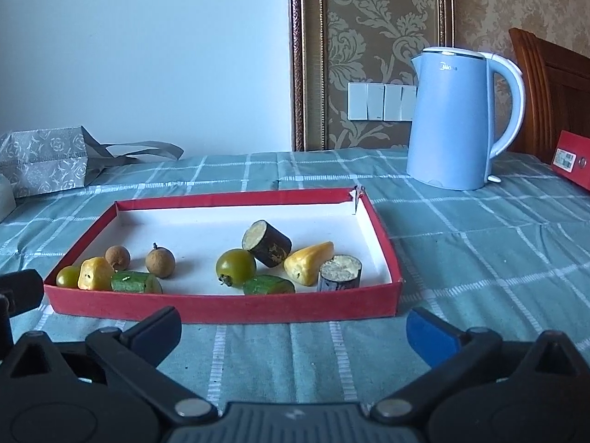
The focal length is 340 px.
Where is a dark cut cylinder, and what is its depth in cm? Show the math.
Pixel: (264, 241)
Opposite edges: (247, 230), (285, 258)
Apparent size = √((285 - 247)² + (258 - 230)²) = 47 px
Actual size ≈ 4.4 cm
Depth = focal length × actual size / apparent size = 340 × 4.4 / 47 = 31.8 cm
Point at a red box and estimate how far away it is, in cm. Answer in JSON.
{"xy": [583, 157], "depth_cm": 47.8}
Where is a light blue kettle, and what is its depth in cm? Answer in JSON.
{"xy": [453, 147], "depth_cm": 49.9}
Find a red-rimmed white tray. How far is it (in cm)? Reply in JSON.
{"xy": [197, 226], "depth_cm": 39.8}
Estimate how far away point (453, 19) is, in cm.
67.3
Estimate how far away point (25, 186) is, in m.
0.509
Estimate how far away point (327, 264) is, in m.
0.280
